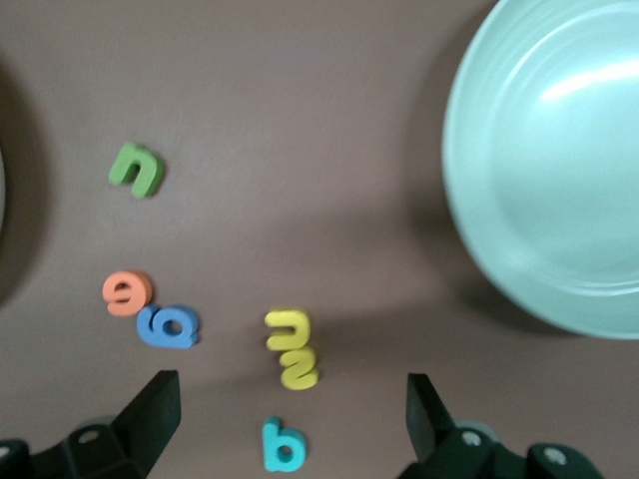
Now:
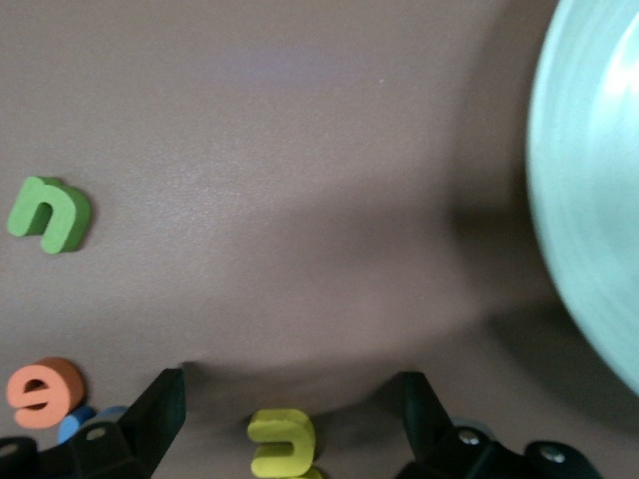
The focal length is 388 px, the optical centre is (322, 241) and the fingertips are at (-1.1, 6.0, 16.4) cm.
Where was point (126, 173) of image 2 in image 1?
[188, 143]
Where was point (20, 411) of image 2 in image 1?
[111, 304]
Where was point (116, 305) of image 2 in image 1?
[178, 235]
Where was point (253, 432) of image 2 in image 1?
[269, 319]
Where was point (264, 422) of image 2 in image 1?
[277, 312]
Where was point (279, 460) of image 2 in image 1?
[286, 338]
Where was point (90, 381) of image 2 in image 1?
[157, 287]
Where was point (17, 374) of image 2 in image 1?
[110, 278]
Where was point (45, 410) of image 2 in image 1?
[128, 304]
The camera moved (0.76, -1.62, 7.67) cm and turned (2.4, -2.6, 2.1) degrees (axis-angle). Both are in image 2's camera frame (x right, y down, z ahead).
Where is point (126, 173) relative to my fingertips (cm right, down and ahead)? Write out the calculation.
Same point in image 1: (188, 143)
Lens distortion: small
Corrected for the turn = (188, 143) rotated by (-2.4, 2.6, -2.1) degrees = (205, 166)
Parallax in x = 205 - 126 = 79 px
Pixels from centre = 205 - 322 = -117 px
Depth = (focal length * move right - pixels from centre * move ahead) / parallax = (388 * 0.76 - (-117) * 7.67) / 79 = (294.88 - (-897.39)) / 79 = 1192.27 / 79 = 15.1 cm
Right of the camera = (x - centre x) * depth / focal length = (126 - 322) * 15.1 / 388 = -7.6 cm
Down from the camera = (y - centre y) * depth / focal length = (173 - 241) * 15.1 / 388 = -2.6 cm
From the fingertips = (right, down, depth) - fingertips = (-7.6, -2.6, 15.1) - (-1.1, 6.0, 16.4) = (-6.5, -8.6, -1.3) cm
Would the fingertips close on that exact spot? no
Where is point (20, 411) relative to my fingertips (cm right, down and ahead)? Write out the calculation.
Same point in image 1: (111, 304)
Lens distortion: small
Corrected for the turn = (111, 304) rotated by (-2.4, 2.6, -2.1) degrees = (134, 326)
Parallax in x = 134 - 20 = 114 px
Pixels from centre = 134 - 322 = -188 px
Depth = (focal length * move right - pixels from centre * move ahead) / parallax = (388 * 0.76 - (-188) * 7.67) / 114 = (294.88 - (-1441.96)) / 114 = 1736.84 / 114 = 15.2 cm
Right of the camera = (x - centre x) * depth / focal length = (20 - 322) * 15.2 / 388 = -11.8 cm
Down from the camera = (y - centre y) * depth / focal length = (411 - 241) * 15.2 / 388 = 6.7 cm
From the fingertips = (right, down, depth) - fingertips = (-11.8, 6.7, 15.2) - (-1.1, 6.0, 16.4) = (-10.7, 0.7, -1.2) cm
Would the fingertips close on that exact spot? no
